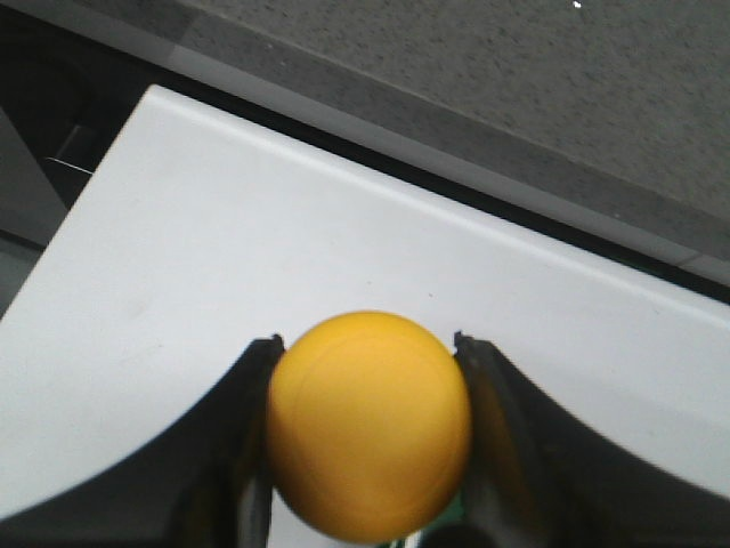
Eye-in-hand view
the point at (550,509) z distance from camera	0.073 meters.
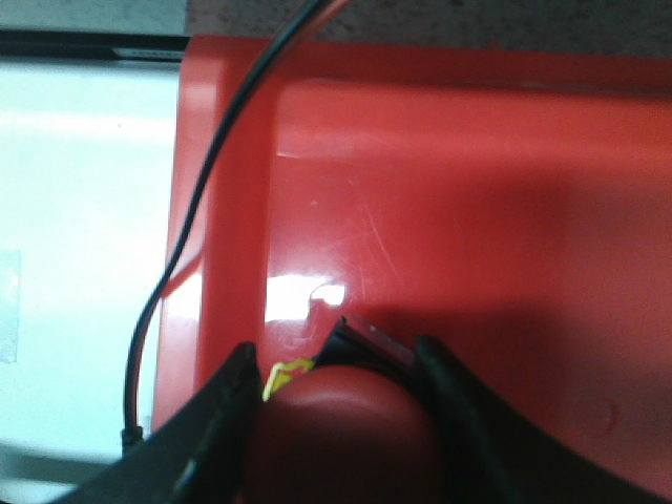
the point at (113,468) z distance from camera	0.070 meters.
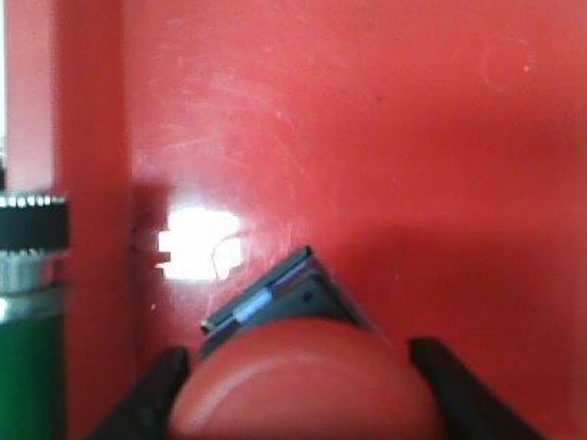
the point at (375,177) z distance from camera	0.212 meters.
